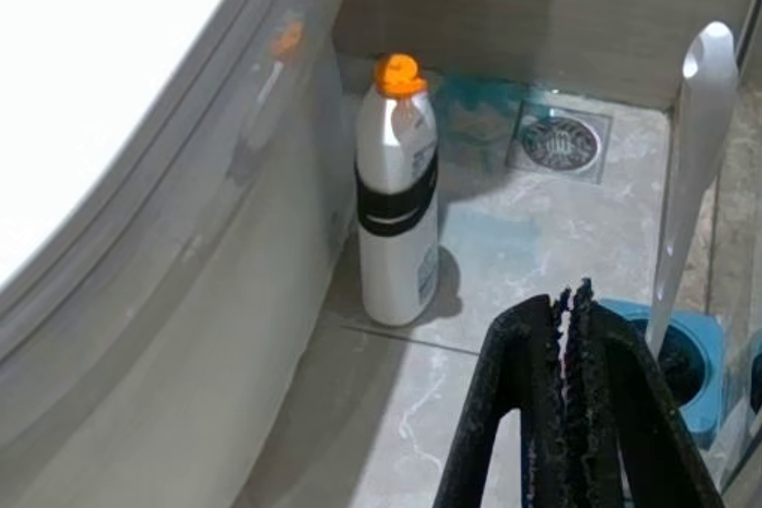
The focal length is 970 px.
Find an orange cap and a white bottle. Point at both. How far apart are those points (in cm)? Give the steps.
Orange cap: at (395, 71), depth ≈ 63.2 cm
White bottle: at (395, 138), depth ≈ 65.1 cm
Difference across the image ≈ 3.9 cm
Depth difference = 65.1 − 63.2 = 1.9 cm
Total distance = √(difference across the image² + depth difference²) = √(3.9² + 1.9²) = 4.3 cm
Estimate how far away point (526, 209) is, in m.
0.91
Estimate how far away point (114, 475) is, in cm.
58.4
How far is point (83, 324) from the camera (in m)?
0.40
